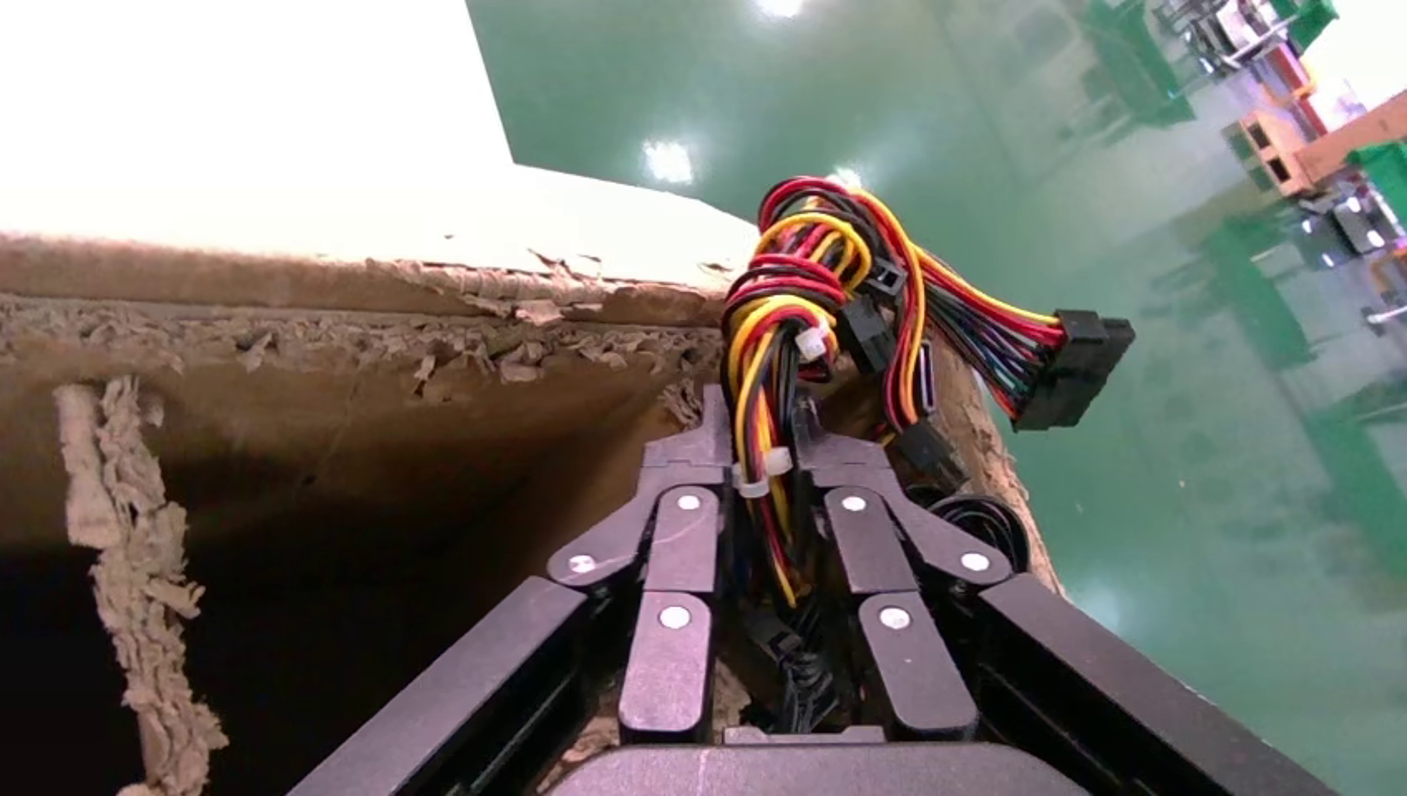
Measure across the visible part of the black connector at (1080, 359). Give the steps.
Physical size ≈ 3.0 cm
Edge pixels: (1054, 425), (1098, 317)
Apparent size = √((1098 − 1054)² + (425 − 317)²) = 117 px
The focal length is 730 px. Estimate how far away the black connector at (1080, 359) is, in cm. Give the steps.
Depth = focal length × physical size / apparent size = 730 × 3.0 / 117 = 18.7 cm
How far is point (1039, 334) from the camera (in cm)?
17.7
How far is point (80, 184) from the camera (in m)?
0.106
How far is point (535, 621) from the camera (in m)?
0.091
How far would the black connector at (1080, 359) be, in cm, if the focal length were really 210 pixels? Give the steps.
Depth = focal length × physical size / apparent size = 210 × 3.0 / 117 = 5.4 cm
